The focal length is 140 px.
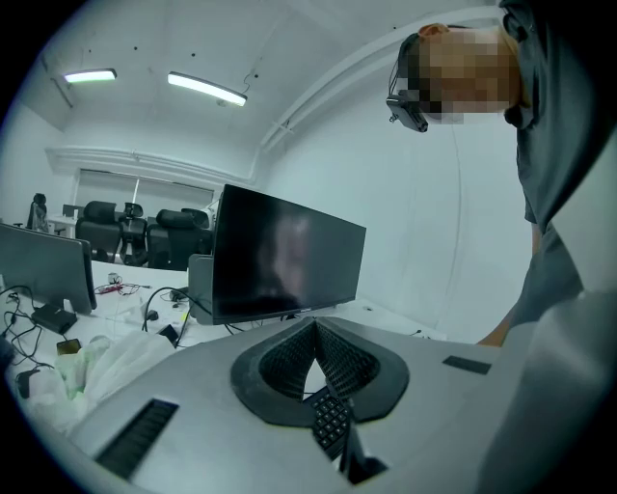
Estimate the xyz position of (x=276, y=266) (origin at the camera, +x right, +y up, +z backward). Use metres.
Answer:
(-0.099, -0.058, -0.409)

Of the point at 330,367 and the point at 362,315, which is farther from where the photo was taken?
the point at 362,315

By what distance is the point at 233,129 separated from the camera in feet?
7.241

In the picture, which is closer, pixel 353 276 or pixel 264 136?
pixel 353 276

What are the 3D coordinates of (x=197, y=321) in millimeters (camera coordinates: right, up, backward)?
(-377, -251, -379)

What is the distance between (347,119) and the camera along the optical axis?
1.380m

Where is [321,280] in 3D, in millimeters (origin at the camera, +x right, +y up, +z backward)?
(41, -125, -528)

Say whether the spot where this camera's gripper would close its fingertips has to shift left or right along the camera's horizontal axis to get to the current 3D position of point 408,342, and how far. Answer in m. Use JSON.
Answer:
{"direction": "right", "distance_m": 0.046}

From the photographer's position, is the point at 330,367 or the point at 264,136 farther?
the point at 264,136

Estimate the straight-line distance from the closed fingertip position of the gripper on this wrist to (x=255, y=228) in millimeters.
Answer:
307

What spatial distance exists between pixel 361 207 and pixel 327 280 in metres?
0.842

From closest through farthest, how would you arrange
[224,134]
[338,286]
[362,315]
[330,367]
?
[330,367] → [338,286] → [362,315] → [224,134]

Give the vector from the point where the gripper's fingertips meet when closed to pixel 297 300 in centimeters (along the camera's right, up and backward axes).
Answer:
(-5.2, -12.9, -36.0)

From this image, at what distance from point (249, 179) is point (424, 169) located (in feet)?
9.290

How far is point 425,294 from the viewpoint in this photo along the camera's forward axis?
700 mm

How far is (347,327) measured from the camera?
0.088 meters

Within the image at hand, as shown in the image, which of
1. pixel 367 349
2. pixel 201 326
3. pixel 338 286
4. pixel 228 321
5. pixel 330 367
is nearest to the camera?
pixel 367 349

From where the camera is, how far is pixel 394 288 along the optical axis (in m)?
0.856

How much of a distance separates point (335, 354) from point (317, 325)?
2.4 cm

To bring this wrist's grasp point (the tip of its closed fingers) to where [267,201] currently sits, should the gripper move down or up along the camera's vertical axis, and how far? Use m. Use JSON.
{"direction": "up", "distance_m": 0.174}

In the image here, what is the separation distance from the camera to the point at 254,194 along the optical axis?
0.346 metres

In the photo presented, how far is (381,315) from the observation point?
744 millimetres

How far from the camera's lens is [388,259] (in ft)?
3.034

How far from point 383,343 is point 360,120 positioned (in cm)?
190.6

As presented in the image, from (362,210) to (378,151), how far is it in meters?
0.553

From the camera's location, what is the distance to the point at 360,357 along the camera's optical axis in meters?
0.063

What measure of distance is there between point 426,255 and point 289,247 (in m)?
0.818
